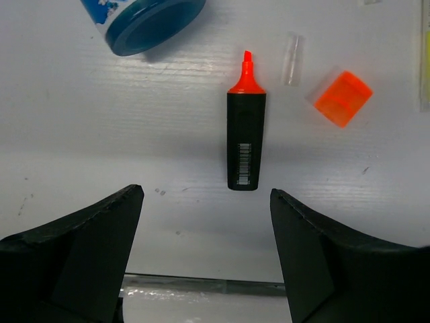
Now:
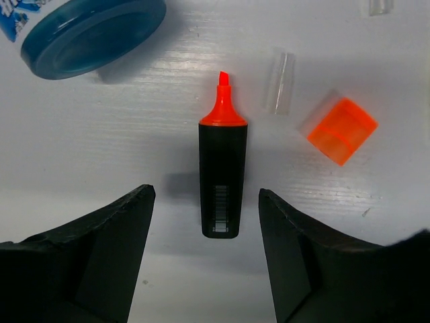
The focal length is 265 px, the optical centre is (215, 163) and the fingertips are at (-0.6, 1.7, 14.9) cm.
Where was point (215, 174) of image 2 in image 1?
[239, 134]
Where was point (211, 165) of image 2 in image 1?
[236, 126]
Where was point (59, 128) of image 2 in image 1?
[113, 99]
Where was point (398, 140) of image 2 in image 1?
[390, 106]
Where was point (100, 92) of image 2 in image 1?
[146, 70]
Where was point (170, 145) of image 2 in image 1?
[202, 112]
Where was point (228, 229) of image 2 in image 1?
[250, 182]
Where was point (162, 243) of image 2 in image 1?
[193, 197]
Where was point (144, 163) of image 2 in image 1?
[181, 128]
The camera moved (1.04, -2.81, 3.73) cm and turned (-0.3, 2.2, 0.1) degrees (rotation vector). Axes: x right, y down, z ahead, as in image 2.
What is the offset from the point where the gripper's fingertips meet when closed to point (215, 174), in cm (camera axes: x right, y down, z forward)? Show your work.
Match in image 1: (239, 134)
Lens distortion: small
With the camera's turn undone = (239, 134) rotated by (0.3, -2.2, -0.1) degrees = (229, 133)
Parallax in y = 133 − 174 = -41 px
Pixels from centre = 133 − 163 = -30 px
Depth = (focal length × move down − pixels from centre × move ahead) ÷ parallax = (265 × (-2.81) − (-30) × 3.73) ÷ (-41) = (-744.65 − (-111.9)) ÷ (-41) = -632.75 ÷ (-41) = 15.4 cm
Right of the camera = (x − centre x) × depth ÷ focal length = (215 − 215) × 15.4 ÷ 265 = 0.0 cm
Down from the camera = (y − centre y) × depth ÷ focal length = (174 − 163) × 15.4 ÷ 265 = 0.6 cm
Offset = (right, down, depth) − fingertips = (0.0, 0.6, 15.4) − (-0.6, 1.7, 14.9) = (0.6, -1.1, 0.5) cm
Between the fingers? maybe
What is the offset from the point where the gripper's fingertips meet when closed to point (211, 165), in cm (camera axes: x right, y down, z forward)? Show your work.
Match in image 1: (236, 126)
Lens distortion: small
With the camera's turn undone = (236, 126) rotated by (0.3, -2.2, -0.1) degrees = (226, 125)
Parallax in y = 125 − 165 = -40 px
Pixels from centre = 125 − 163 = -38 px
Depth = (focal length × move down − pixels from centre × move ahead) ÷ parallax = (265 × (-2.81) − (-38) × 3.73) ÷ (-40) = (-744.65 − (-141.74)) ÷ (-40) = -602.91 ÷ (-40) = 15.1 cm
Right of the camera = (x − centre x) × depth ÷ focal length = (211 − 215) × 15.1 ÷ 265 = -0.2 cm
Down from the camera = (y − centre y) × depth ÷ focal length = (165 − 163) × 15.1 ÷ 265 = 0.1 cm
Offset = (right, down, depth) − fingertips = (-0.2, 0.1, 15.1) − (-0.6, 1.7, 14.9) = (0.4, -1.6, 0.2) cm
Between the fingers? maybe
